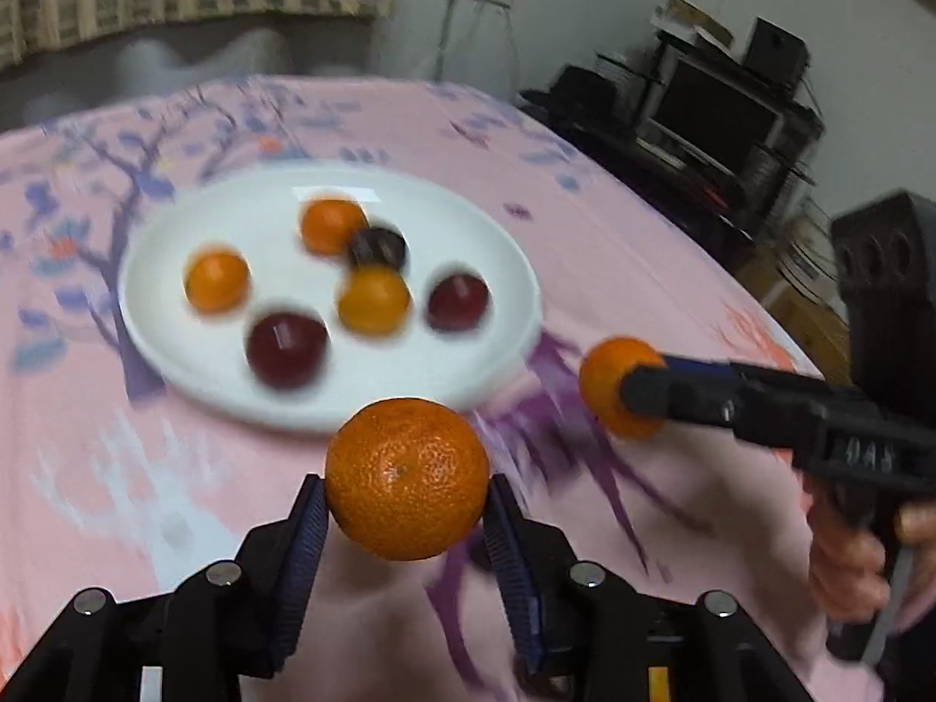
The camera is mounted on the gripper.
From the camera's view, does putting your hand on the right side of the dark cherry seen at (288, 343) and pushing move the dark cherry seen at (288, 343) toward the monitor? no
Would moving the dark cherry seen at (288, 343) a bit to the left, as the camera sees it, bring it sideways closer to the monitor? no
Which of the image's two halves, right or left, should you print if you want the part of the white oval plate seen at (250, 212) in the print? left
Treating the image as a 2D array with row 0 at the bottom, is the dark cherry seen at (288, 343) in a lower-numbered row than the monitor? yes
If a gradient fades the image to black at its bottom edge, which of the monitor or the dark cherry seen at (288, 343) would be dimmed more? the dark cherry
